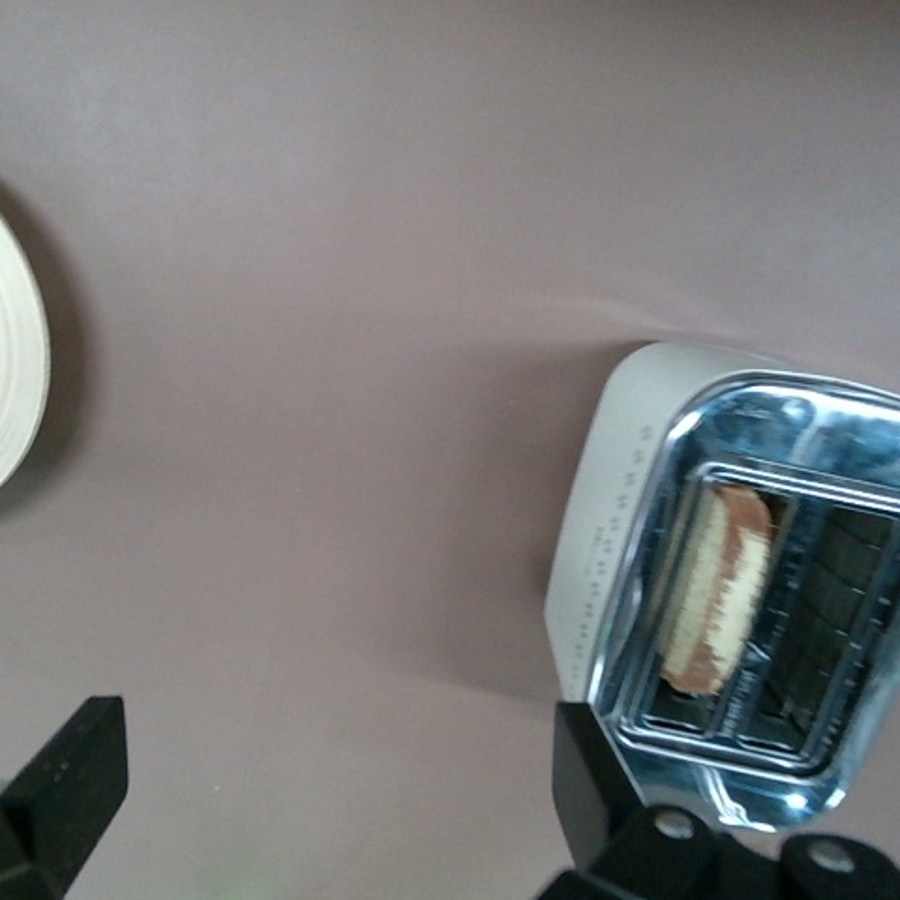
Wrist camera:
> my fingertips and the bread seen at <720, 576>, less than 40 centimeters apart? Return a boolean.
True
